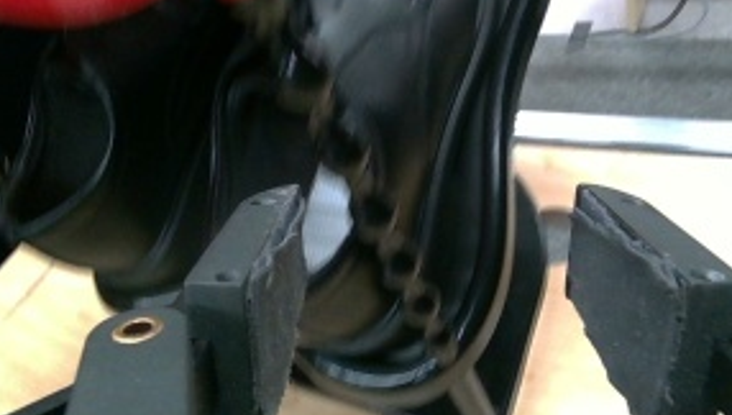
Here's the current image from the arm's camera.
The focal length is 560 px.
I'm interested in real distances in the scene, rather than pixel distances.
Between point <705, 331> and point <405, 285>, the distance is 15.1 cm.
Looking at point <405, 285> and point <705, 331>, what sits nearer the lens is point <705, 331>.
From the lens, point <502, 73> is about 23.7 cm away.
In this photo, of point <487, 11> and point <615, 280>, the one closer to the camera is point <615, 280>.
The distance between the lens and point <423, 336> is 24.5 cm.
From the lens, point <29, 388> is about 48.5 cm away.
